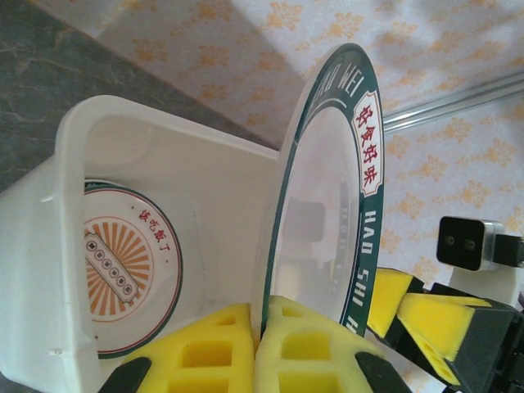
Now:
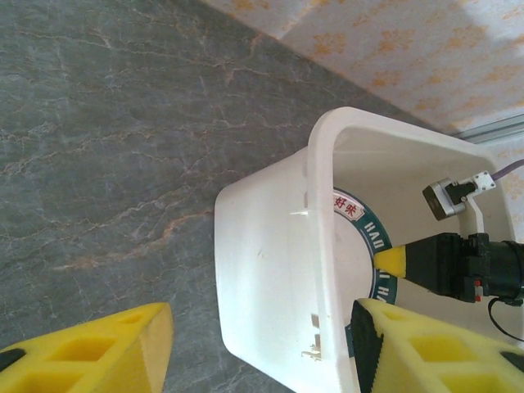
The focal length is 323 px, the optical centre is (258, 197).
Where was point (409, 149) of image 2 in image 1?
[203, 148]
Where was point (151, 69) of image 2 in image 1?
out of view
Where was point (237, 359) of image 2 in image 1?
[18, 386]
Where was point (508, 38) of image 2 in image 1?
[303, 68]
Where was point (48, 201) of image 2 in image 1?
out of view
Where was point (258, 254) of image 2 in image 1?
[26, 253]
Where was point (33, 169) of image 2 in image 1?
out of view
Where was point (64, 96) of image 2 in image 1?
out of view
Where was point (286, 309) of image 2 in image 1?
[45, 308]
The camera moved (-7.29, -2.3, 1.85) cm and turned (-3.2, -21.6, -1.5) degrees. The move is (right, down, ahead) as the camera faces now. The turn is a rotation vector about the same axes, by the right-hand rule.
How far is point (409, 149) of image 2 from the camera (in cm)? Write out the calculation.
Same point in image 1: (203, 148)
Lens distortion: small
Without the rotation = (203, 148) rotated by (3.2, 21.6, 1.5) degrees = (328, 129)
Disparity in x = 328 - 409 = -81 px
Pixels from centre = 328 - 258 = 70 px
Depth = (focal length * move right - pixels from centre * move ahead) / disparity = (323 * (-7.29) - 70 * 1.85) / (-81) = (-2354.67 - 129.5) / (-81) = -2484.17 / (-81) = 30.7 cm
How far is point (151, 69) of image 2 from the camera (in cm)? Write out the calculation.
Same point in image 1: out of view, so can't triangulate
Estimated depth: about 33.1 cm
